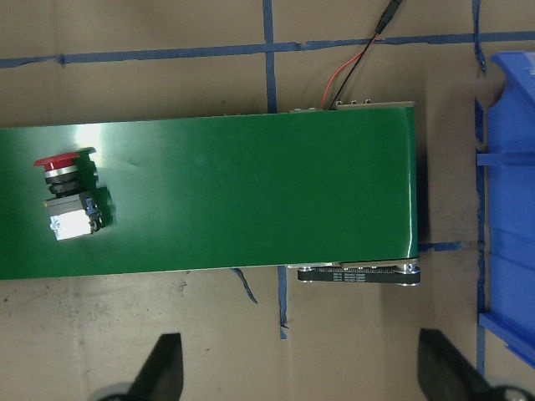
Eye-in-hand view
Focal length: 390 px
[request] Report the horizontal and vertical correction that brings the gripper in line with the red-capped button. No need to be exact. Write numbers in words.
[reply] left: twenty-one centimetres / up: seven centimetres
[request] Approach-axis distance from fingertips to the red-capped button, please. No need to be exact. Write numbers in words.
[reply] twenty-two centimetres
